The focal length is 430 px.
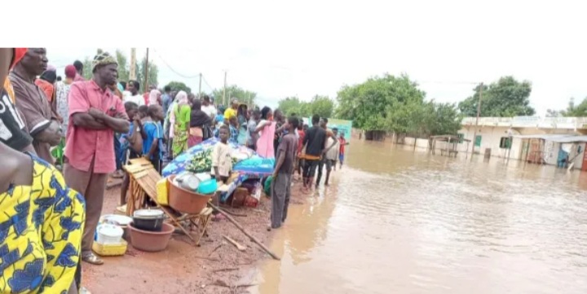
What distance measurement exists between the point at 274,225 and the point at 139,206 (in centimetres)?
218

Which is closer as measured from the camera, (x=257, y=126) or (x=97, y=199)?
(x=97, y=199)

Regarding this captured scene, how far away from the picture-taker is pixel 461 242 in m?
7.29

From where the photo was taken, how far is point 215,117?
10.7 m

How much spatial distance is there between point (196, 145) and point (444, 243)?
14.4 ft

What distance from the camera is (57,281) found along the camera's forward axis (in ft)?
4.35

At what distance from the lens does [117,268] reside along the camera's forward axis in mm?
3857

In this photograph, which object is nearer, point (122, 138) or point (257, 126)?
point (122, 138)

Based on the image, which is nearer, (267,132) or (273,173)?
(273,173)

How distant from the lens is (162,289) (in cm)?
369

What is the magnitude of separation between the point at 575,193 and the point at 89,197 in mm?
17617

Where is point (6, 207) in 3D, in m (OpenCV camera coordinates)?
(-0.76, 0.16, 1.14)

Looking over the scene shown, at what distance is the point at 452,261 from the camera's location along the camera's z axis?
618 cm

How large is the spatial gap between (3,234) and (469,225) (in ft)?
29.1

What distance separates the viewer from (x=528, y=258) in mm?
6758

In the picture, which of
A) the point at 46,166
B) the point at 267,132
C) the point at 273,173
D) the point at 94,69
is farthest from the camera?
the point at 267,132

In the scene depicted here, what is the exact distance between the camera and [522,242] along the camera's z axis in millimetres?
7766

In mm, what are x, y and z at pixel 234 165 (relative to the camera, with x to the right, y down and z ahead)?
(-976, 310, 7051)

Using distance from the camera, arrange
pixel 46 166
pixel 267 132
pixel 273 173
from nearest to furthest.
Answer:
pixel 46 166
pixel 273 173
pixel 267 132

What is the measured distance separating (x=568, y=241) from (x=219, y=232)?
6.88m

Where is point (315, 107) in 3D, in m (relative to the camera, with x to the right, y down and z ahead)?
(3.65, -6.61, 72.19)

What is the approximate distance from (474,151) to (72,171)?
1764 inches

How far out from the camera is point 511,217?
9.98 m
